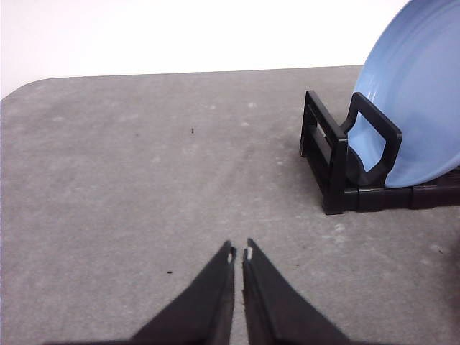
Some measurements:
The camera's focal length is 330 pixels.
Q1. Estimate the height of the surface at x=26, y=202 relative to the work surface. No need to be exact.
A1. It's 0.00m up.

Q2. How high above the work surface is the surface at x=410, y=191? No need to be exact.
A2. It's 0.02m up.

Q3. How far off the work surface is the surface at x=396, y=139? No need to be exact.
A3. It's 0.07m up.

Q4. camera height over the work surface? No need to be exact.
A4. It's 0.21m up.

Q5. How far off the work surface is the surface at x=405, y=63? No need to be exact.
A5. Its height is 0.10m.

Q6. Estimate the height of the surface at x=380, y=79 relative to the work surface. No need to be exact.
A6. Its height is 0.08m.

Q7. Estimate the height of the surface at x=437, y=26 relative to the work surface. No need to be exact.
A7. It's 0.14m up.

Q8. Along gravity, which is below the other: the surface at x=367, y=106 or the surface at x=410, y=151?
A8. The surface at x=410, y=151 is lower.

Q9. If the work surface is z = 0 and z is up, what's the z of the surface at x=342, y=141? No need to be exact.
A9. It's 0.08m up.

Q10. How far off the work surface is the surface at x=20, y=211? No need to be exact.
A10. Its height is 0.00m.

